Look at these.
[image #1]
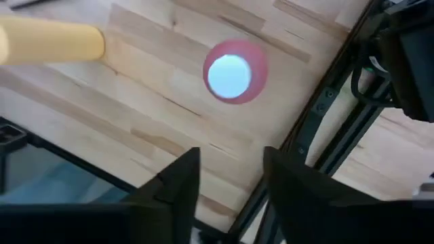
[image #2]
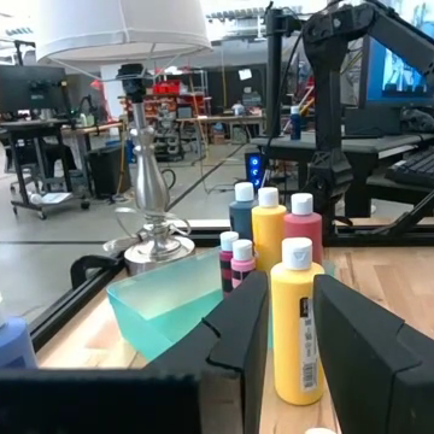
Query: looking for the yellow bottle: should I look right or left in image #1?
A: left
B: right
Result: A
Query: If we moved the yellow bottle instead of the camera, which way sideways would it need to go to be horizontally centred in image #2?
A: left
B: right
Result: A
